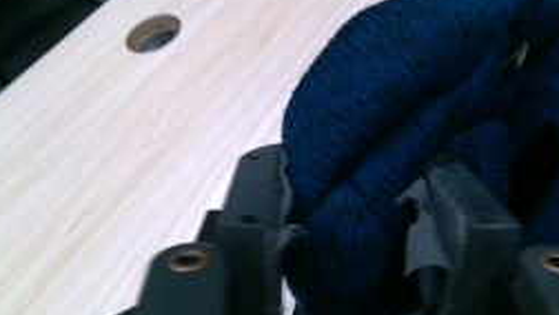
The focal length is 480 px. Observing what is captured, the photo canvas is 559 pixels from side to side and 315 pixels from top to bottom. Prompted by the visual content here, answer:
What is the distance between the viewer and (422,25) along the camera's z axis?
9.0cm

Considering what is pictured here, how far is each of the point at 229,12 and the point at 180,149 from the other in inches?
5.81

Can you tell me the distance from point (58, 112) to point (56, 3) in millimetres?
1751

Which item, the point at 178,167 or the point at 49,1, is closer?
the point at 178,167

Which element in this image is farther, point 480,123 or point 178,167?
point 178,167

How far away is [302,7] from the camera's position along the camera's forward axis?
0.39 meters

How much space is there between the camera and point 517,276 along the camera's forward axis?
0.214ft

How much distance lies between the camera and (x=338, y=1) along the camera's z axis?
1.275 feet

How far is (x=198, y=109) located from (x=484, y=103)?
0.27 m

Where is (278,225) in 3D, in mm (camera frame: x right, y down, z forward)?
(0, 12, 83)

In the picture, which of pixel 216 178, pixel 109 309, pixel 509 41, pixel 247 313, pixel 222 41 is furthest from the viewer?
pixel 222 41

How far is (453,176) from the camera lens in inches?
3.38

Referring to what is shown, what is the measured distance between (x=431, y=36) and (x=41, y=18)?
205.5 centimetres

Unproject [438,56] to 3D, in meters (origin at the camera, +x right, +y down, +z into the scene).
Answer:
(0.030, -0.019, 0.091)

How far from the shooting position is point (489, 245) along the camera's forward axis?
0.07 meters

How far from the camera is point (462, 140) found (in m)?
0.10

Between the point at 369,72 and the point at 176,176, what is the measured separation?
24.6 cm

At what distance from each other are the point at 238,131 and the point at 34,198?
14.7 centimetres

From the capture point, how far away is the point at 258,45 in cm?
37.9

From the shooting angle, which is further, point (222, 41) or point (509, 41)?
point (222, 41)

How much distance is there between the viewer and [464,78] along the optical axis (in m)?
0.09

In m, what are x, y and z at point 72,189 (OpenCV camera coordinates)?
(-0.140, 0.022, 0.333)

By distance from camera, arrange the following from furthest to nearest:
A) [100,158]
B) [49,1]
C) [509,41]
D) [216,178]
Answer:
[49,1] → [100,158] → [216,178] → [509,41]
